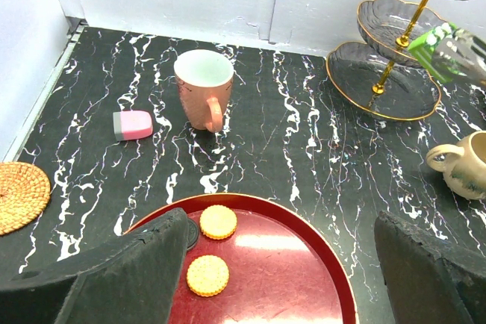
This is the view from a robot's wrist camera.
Q1. the pink-sided mug at x=204, y=69 less than 70 centimeters from the end effector fingertips
Answer yes or no.
A1. Yes

Q2. How far must the arm move sideways so the gripper is aligned with the beige mug at x=481, y=163?
A2. 29.2 centimeters right

Q3. How far am I from the red tray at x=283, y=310, measured at the fingertips?
A3. 27.1 centimeters

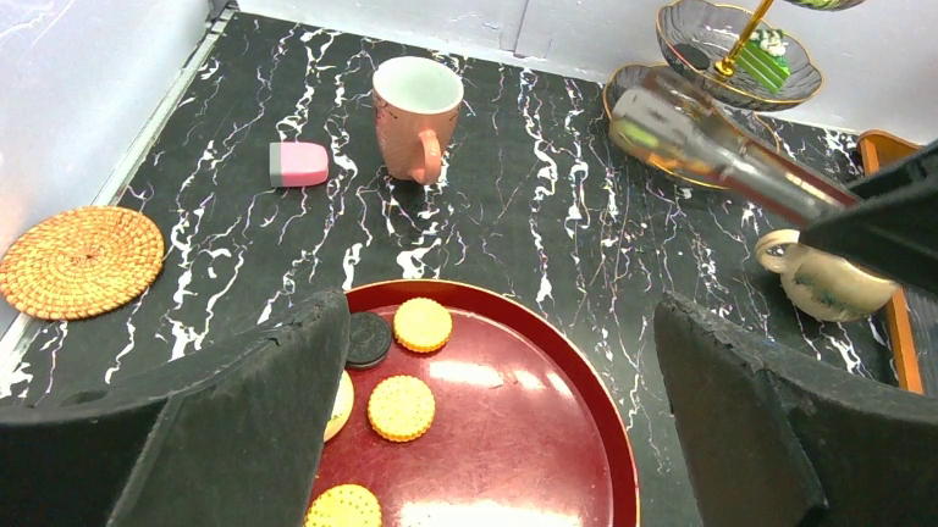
Q4. the red tray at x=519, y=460 less than 60 centimeters from the end effector fingertips
Answer yes or no.
A4. Yes

Q5. How far must the arm move sideways so the gripper is aligned with the beige mug at x=419, y=88?
A5. 7.9 centimeters left

